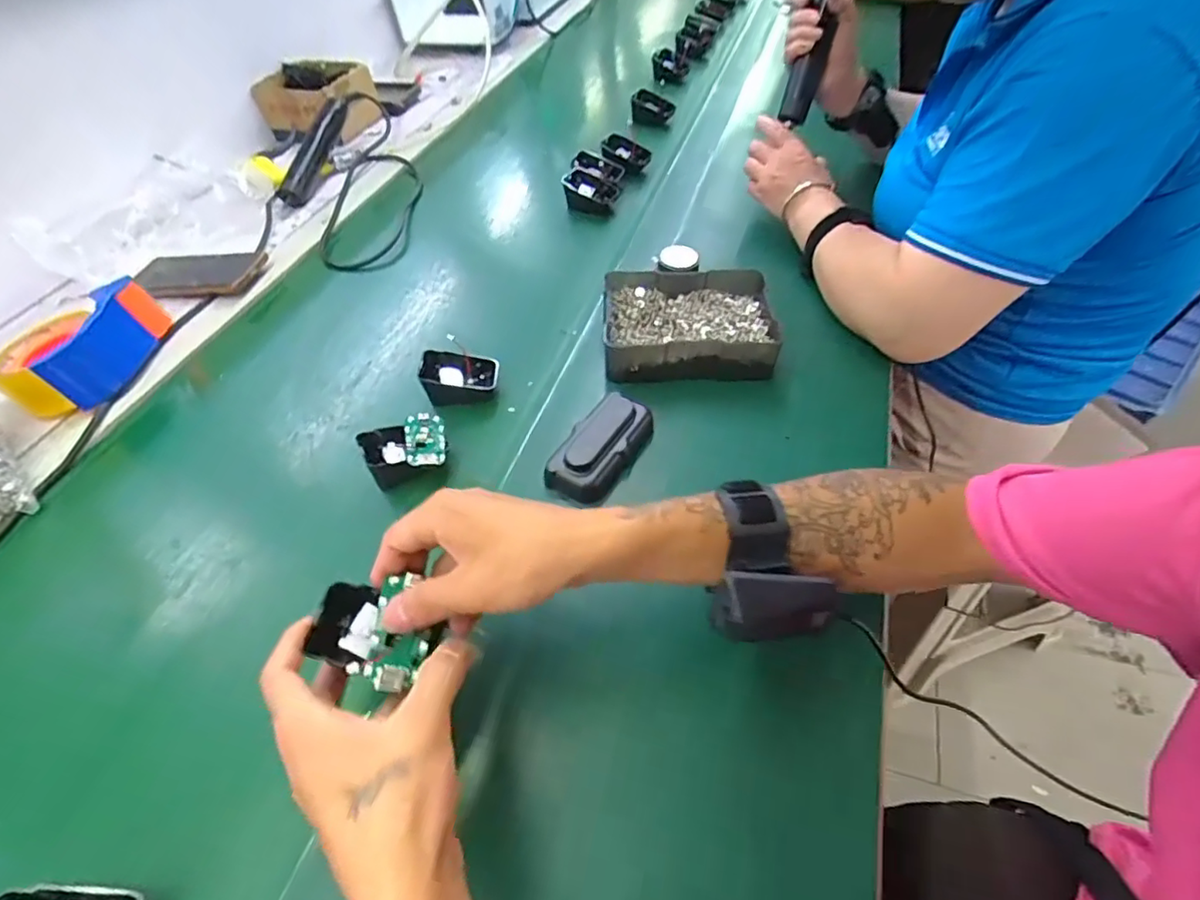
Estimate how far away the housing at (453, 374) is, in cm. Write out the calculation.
Edge pixels: (418, 378), (497, 378)
True size ≈ 7.4 cm
Size in pixels = 497 − 418 = 79 px
Focal length ≈ 580 px
Distance = focal length × true size ÷ size in pixels = 580 × 7.4 ÷ 79 = 54.3 cm
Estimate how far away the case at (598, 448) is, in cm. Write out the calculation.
Edge pixels: (639, 402), (562, 498)
True size ≈ 10.2 cm
Size in pixels = √((639 − 562)² + (498 − 402)²) = 123 px
Distance = focal length × true size ÷ size in pixels = 580 × 10.2 ÷ 123 = 48.1 cm
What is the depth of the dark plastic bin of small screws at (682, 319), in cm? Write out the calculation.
Edge pixels: (604, 327), (777, 323)
True size ≈ 16.9 cm
Size in pixels = √((777 − 604)² + (327 − 323)²) = 173 px
Distance = focal length × true size ÷ size in pixels = 580 × 16.9 ÷ 173 = 56.7 cm
